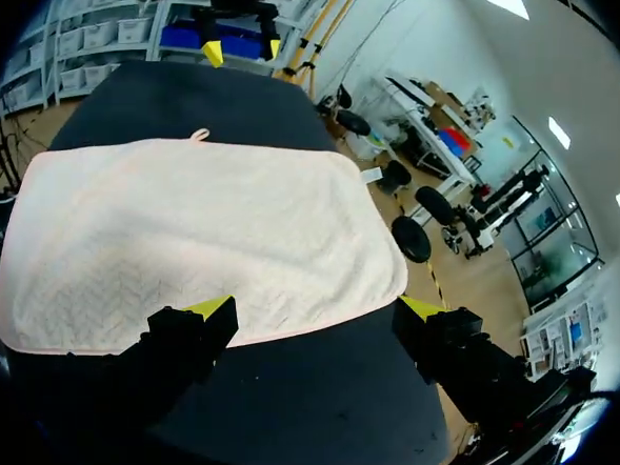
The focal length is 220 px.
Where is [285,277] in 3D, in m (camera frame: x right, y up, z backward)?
(-0.031, -0.057, -0.281)

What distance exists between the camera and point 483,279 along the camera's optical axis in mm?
1974

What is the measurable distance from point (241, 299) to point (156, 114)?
1.360 feet

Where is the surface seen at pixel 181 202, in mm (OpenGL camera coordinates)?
(-184, 41, -277)

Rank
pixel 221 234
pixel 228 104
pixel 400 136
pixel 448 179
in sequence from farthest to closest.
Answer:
pixel 400 136
pixel 448 179
pixel 228 104
pixel 221 234

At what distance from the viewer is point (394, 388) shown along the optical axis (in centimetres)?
25.0

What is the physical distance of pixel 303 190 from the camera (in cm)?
38.7

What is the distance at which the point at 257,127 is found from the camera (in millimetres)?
438

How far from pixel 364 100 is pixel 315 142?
7.264ft

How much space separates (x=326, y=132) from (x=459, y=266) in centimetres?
205.8

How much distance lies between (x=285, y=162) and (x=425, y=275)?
1566mm

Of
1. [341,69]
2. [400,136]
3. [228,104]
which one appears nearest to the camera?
[228,104]

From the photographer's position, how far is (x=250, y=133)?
41.8 cm

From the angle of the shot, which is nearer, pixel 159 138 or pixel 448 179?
pixel 159 138

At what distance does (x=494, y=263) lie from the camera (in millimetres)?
2337

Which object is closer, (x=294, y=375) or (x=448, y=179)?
(x=294, y=375)

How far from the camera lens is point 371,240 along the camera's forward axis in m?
0.384

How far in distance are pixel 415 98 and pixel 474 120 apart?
1.999 metres

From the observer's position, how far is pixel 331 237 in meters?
0.350

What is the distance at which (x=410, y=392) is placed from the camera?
25.3cm

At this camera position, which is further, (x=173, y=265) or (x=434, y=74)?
(x=434, y=74)

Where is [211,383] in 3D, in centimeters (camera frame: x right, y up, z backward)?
(-10.6, -16.1, -17.8)

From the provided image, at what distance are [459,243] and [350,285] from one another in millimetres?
2360
